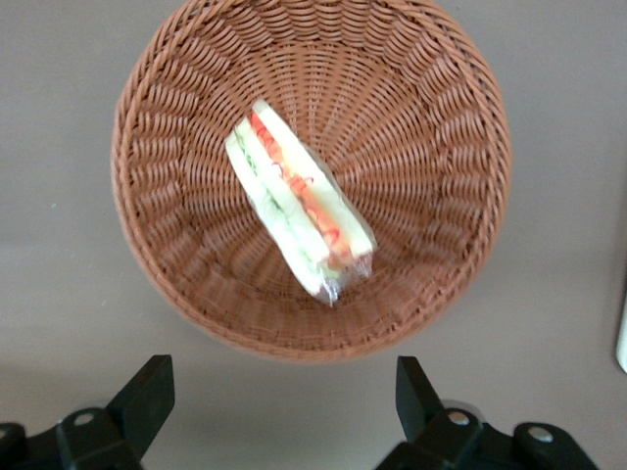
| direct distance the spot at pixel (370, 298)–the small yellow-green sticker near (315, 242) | No small yellow-green sticker in this image. |
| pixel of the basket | (187, 88) |
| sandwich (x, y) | (299, 201) |
